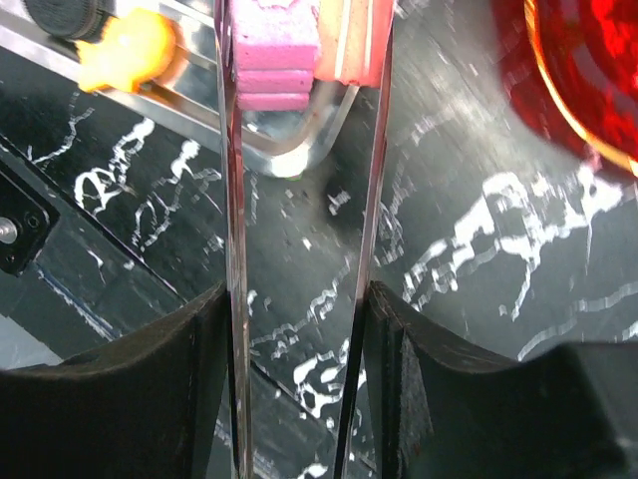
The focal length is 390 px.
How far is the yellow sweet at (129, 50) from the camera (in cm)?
22.8
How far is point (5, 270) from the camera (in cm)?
30.3
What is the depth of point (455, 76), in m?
0.216
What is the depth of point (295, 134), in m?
0.236
